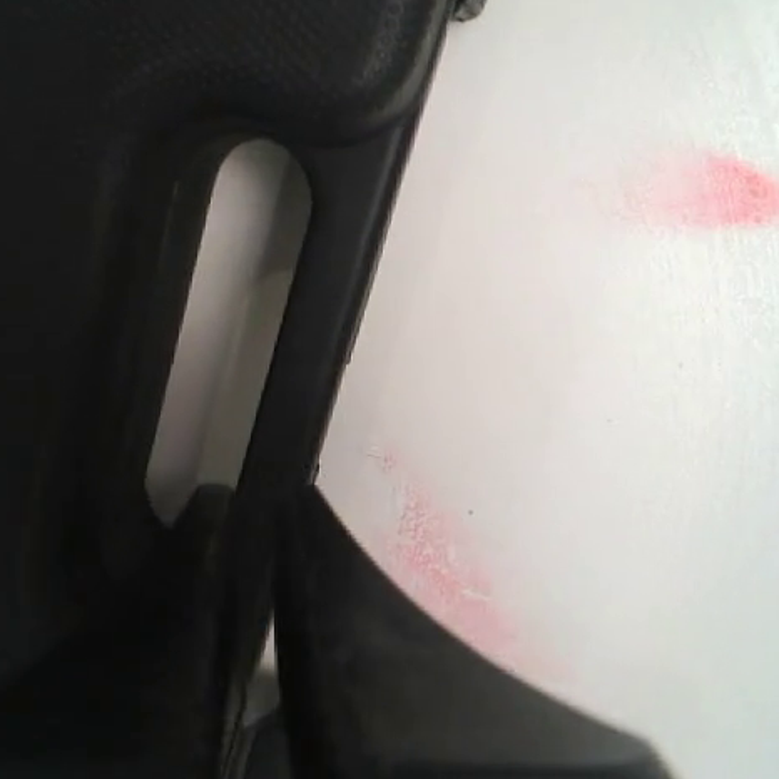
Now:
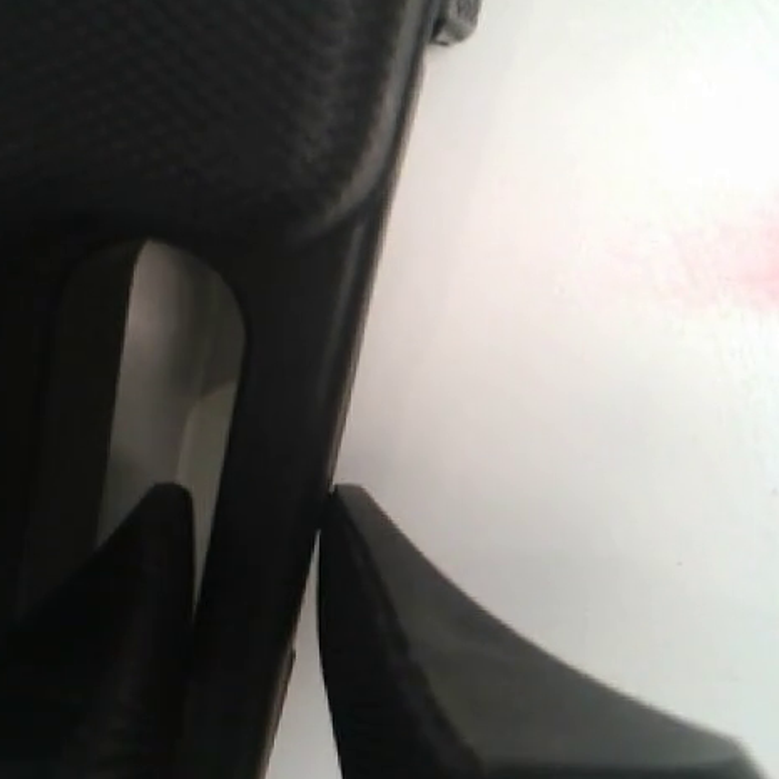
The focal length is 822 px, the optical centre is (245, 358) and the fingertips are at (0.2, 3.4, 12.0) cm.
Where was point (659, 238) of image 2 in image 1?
[606, 172]
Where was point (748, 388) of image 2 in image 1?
[664, 286]
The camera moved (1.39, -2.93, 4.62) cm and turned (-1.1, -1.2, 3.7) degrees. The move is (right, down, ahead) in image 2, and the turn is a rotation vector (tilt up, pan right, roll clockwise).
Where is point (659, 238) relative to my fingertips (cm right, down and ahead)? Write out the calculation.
In image 1: (606, 172)
Lens distortion: small
With the camera's turn undone = (606, 172) rotated by (1.1, 1.2, -3.7) degrees = (615, 130)
Parallax in y = 130 - 238 = -108 px
Pixels from centre = 130 - 358 = -228 px
Depth = (focal length · move down - pixels from centre · move ahead) / parallax = (822 · (-2.93) - (-228) · 4.62) / (-108) = (-2408.46 - (-1053.36)) / (-108) = -1355.1 / (-108) = 12.5 cm
Right of the camera = (x - centre x) · depth / focal length = (659 - 245) · 12.5 / 822 = 6.3 cm
Down from the camera = (y - centre y) · depth / focal length = (238 - 358) · 12.5 / 822 = -1.8 cm
Offset = (right, down, depth) - fingertips = (6.3, -1.8, 12.5) - (0.2, 3.4, 12.0) = (6.1, -5.2, 0.5) cm
Between the fingers? no
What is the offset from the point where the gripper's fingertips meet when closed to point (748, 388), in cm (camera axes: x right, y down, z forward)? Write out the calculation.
In image 1: (664, 286)
Lens distortion: small
With the camera's turn undone = (664, 286) rotated by (1.1, 1.2, -3.7) degrees = (681, 241)
Parallax in y = 241 - 388 = -147 px
Pixels from centre = 241 - 358 = -117 px
Depth = (focal length · move down - pixels from centre · move ahead) / parallax = (822 · (-2.93) - (-117) · 4.62) / (-147) = (-2408.46 - (-540.54)) / (-147) = -1867.92 / (-147) = 12.7 cm
Right of the camera = (x - centre x) · depth / focal length = (748 - 245) · 12.7 / 822 = 7.8 cm
Down from the camera = (y - centre y) · depth / focal length = (388 - 358) · 12.7 / 822 = 0.5 cm
Offset = (right, down, depth) - fingertips = (7.8, 0.5, 12.7) - (0.2, 3.4, 12.0) = (7.6, -2.9, 0.7) cm
Between the fingers? no
